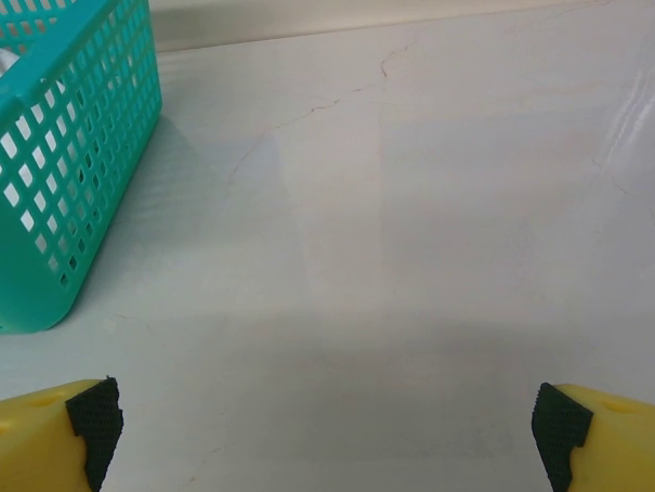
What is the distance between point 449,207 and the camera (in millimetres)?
221

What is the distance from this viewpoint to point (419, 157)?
25.0 cm

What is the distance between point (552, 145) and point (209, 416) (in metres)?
0.229

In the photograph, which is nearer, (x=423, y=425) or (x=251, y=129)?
(x=423, y=425)

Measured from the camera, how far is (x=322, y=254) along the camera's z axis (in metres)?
0.209

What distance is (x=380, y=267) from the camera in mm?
201

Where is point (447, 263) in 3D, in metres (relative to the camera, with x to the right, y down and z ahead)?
(0.056, 0.008, 0.198)

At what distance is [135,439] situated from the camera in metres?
0.160

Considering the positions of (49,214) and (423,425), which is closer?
(423,425)

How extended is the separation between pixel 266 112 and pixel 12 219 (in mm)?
180

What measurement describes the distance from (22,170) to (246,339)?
0.114 m

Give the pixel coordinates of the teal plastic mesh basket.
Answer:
(52,176)

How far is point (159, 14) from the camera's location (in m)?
0.391

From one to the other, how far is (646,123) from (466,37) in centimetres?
15.1

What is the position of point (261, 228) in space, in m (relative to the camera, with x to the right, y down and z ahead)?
(-0.035, -0.009, 0.225)

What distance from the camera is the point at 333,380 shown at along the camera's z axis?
0.168m

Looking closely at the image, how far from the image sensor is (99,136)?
0.222 meters

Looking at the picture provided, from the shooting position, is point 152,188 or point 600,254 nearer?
point 600,254
